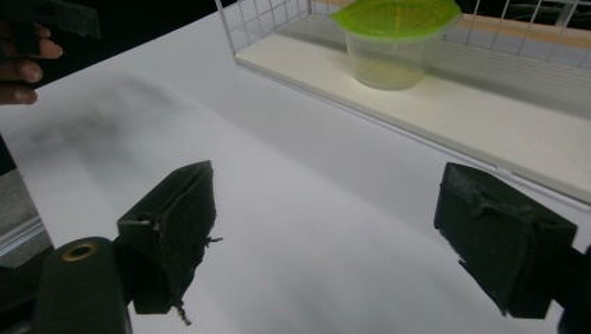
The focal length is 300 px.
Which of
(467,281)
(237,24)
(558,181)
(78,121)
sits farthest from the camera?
(237,24)

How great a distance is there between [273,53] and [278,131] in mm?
143

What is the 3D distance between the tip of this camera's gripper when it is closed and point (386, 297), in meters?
0.109

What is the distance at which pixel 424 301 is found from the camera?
17.6 centimetres

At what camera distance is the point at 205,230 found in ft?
0.280

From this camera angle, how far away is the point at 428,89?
11.61 inches

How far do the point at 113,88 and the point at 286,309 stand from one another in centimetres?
39.4

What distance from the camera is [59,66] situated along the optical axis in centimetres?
49.0

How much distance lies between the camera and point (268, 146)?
29.0 centimetres

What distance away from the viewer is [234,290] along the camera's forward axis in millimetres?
196

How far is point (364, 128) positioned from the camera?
28.9 cm

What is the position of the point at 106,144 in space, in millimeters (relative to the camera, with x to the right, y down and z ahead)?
(-206, -25, 329)

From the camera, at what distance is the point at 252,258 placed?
0.210m

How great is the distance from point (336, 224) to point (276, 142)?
0.356ft

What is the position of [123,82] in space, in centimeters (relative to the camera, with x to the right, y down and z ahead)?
(-24.3, -11.9, 42.6)

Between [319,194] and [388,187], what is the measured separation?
0.054m

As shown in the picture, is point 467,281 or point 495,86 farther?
point 495,86

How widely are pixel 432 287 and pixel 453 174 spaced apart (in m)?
0.124

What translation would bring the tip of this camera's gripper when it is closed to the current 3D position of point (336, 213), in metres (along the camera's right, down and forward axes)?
(0.022, 0.029, 0.114)

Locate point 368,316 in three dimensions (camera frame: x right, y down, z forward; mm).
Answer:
(43, 87, 174)

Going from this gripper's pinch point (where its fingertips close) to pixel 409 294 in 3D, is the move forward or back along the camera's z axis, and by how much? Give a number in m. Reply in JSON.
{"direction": "forward", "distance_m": 0.067}

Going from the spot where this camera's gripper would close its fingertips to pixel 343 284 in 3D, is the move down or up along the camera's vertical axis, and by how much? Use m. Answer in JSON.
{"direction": "down", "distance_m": 0.067}

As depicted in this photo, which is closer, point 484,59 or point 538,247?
point 538,247

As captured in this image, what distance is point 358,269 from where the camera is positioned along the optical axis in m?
0.195

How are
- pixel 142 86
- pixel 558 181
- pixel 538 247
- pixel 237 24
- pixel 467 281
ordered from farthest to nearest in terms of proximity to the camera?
1. pixel 237 24
2. pixel 142 86
3. pixel 558 181
4. pixel 467 281
5. pixel 538 247

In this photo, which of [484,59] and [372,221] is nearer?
[372,221]

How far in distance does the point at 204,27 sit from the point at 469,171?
55.5cm
